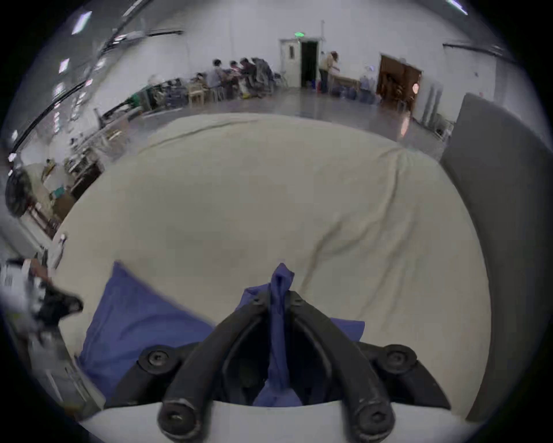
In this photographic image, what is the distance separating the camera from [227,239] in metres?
0.328

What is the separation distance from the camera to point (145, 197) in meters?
0.423

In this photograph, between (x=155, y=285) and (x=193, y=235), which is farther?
(x=193, y=235)

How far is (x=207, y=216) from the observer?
0.367 metres

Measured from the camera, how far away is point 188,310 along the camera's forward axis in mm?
237

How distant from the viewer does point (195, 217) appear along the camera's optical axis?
14.37 inches

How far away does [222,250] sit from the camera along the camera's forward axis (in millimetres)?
312

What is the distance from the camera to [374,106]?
382.2 centimetres

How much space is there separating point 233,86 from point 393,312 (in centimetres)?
535.4

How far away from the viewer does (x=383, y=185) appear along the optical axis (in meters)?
0.434

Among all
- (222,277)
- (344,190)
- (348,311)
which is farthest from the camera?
(344,190)

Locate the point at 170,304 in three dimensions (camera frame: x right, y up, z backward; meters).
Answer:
(-0.144, -0.112, -0.173)

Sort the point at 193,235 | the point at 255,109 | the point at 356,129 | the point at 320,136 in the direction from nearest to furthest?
the point at 193,235 < the point at 320,136 < the point at 356,129 < the point at 255,109

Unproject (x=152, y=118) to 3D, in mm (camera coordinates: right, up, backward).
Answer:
(-4524, 3756, -4012)

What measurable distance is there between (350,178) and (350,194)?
7.7 cm

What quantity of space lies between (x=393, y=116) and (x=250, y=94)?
14.291ft

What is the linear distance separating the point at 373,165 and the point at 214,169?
552 mm

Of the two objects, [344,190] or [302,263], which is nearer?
[302,263]

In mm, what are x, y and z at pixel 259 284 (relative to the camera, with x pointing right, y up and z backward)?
(-29, -109, -271)

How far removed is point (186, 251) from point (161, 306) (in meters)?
0.155

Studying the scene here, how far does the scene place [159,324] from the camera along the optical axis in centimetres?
15.1

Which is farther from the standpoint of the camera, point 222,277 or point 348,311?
point 222,277

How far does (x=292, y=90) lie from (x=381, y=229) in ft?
20.467
